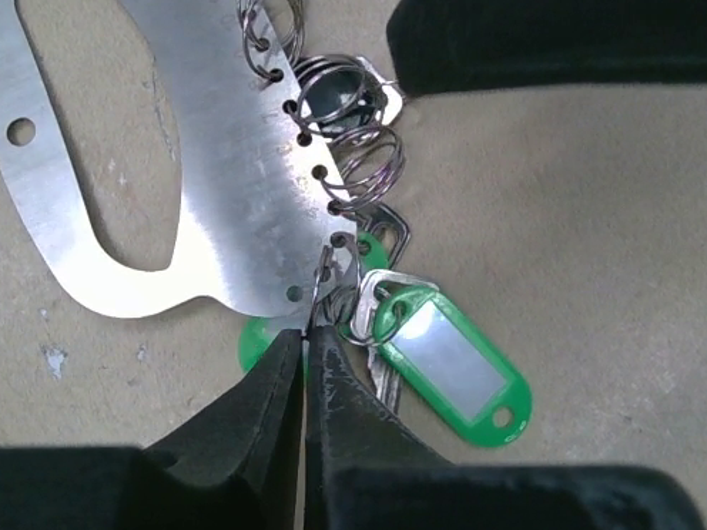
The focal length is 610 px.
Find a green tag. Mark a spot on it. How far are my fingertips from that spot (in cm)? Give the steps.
Where the fingertips would meet: at (309, 340), depth: about 14.8 cm
Green tag: at (439, 351), depth: about 15.4 cm
Forward = object depth - fingertip depth = 15.4 - 14.8 = 0.6 cm
Right of the fingertips: about 3.2 cm
Down from the fingertips: about 0.4 cm
Distance = sqrt(forward^2 + right^2 + down^2) = sqrt(0.6^2 + 3.2^2 + 0.4^2) = 3.3 cm
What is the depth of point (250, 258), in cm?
16.1
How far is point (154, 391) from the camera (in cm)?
15.7
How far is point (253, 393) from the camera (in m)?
0.10
